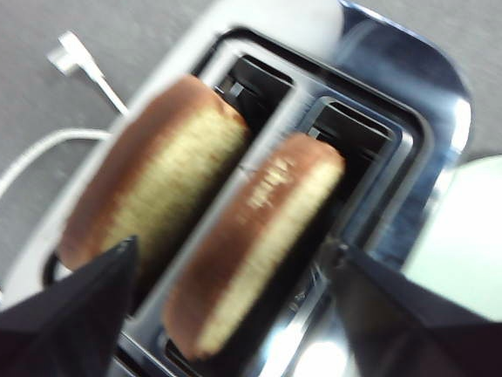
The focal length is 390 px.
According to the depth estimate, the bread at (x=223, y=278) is 13.9 cm from the camera.
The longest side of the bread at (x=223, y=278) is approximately 9.5 cm.
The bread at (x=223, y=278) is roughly 2.8 cm across.
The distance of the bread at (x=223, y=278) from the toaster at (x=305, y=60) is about 12.5 cm.
